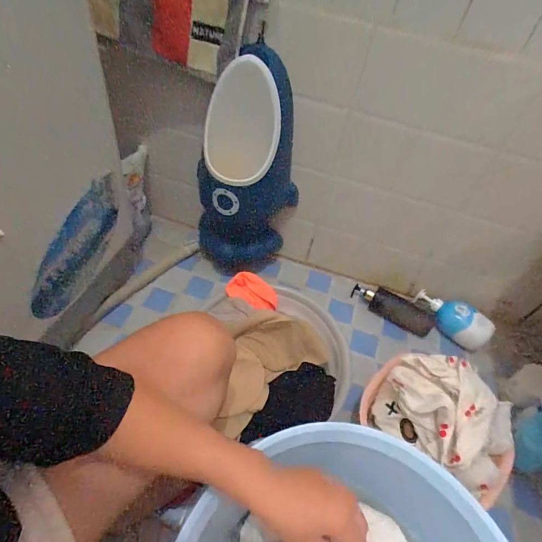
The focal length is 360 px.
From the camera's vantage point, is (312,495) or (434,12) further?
(434,12)

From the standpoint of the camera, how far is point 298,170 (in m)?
0.875

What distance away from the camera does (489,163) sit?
2.512 ft

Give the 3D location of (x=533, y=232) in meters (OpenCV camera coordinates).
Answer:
(0.614, -0.089, 0.834)

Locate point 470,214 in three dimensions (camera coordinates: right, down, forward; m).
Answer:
(0.484, -0.137, 0.866)

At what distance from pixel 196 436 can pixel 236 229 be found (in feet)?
2.417

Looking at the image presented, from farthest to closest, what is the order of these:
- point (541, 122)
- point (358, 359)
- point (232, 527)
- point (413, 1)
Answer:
point (358, 359)
point (541, 122)
point (413, 1)
point (232, 527)

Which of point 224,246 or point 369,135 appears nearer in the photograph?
point 369,135

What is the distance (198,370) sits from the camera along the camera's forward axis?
1.334 feet

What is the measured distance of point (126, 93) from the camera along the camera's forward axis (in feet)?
2.469

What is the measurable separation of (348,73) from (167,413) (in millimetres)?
672

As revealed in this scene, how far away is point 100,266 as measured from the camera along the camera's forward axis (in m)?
0.812

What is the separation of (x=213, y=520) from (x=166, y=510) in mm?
224

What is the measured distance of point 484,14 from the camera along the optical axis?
60.8cm

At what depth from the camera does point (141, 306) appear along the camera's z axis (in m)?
0.903

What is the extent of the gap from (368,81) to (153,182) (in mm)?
579

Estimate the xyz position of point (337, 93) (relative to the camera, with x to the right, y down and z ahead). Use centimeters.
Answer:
(13.3, -35.8, 71.9)

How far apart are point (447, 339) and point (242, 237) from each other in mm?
629

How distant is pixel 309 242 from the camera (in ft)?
3.383

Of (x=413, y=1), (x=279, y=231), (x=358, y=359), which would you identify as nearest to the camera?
(x=413, y=1)

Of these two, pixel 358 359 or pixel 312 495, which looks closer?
pixel 312 495

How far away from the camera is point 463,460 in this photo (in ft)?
1.895

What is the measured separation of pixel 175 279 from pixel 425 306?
0.690 meters
